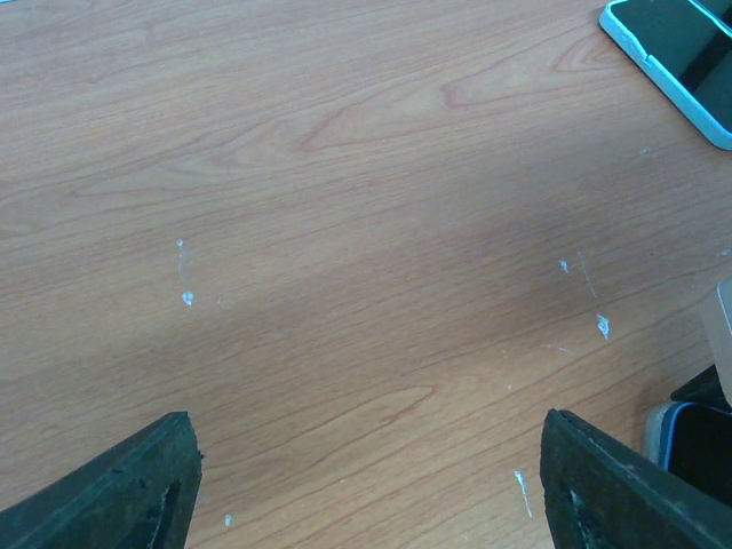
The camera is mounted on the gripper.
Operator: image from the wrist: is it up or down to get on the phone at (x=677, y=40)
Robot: Up
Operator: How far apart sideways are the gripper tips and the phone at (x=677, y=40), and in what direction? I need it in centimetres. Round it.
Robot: Right: 23 cm
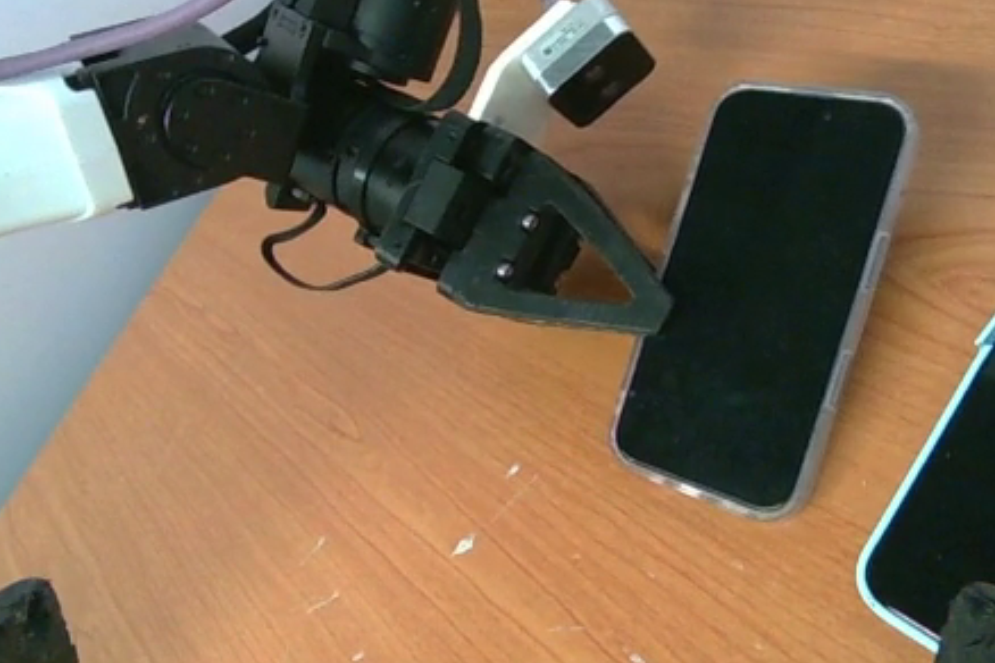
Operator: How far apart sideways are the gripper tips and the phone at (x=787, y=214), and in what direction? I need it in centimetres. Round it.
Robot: Right: 10 cm
